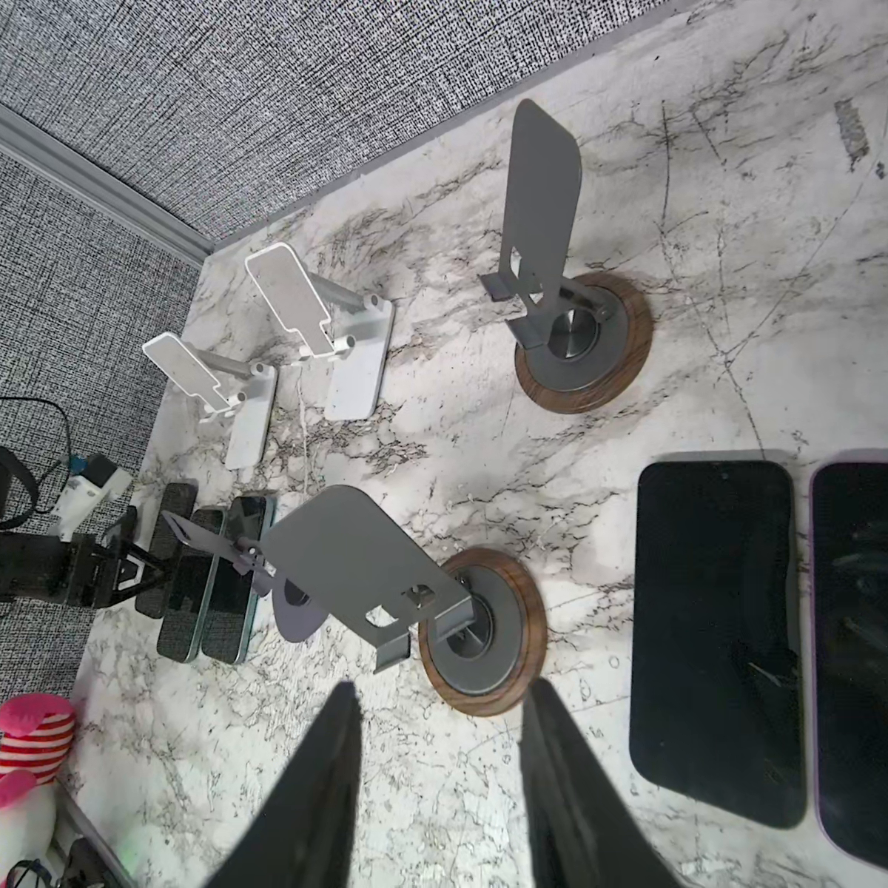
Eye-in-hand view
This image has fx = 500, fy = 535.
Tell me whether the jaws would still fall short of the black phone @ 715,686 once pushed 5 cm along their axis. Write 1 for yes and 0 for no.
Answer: 1
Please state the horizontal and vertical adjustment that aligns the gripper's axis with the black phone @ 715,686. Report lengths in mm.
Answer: Right 130 mm, down 118 mm.
